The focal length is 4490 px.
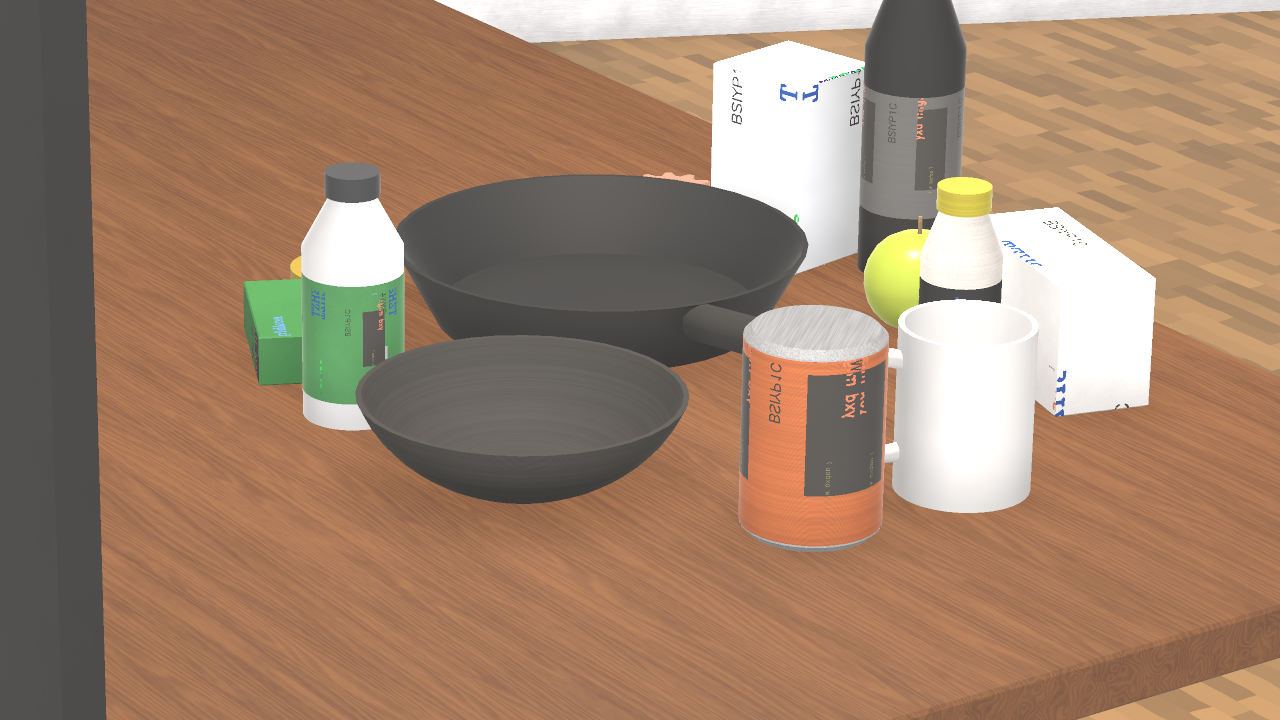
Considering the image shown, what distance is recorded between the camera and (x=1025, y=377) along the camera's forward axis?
2.33 meters

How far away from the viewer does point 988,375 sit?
7.586ft

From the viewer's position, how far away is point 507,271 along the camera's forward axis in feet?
8.74

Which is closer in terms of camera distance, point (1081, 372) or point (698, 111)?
point (1081, 372)

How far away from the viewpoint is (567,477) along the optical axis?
90.47 inches

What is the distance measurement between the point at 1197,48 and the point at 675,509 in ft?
10.88

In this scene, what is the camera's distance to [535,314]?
2.49 m

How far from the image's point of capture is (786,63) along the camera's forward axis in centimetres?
268.1

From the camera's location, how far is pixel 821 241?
2.69 m

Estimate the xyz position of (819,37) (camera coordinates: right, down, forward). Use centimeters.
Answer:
(22.3, -40.0, 556.8)

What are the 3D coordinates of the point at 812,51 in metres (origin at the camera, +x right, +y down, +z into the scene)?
(0.104, -0.186, 2.705)

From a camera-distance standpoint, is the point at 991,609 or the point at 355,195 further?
the point at 355,195

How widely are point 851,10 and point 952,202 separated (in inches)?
125.64

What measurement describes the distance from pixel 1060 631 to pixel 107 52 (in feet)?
3.62

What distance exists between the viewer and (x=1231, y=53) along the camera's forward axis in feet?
18.15

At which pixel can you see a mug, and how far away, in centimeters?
[964,405], 231.7 centimeters

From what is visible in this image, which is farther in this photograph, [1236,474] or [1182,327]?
[1182,327]

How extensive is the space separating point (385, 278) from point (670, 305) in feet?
0.84
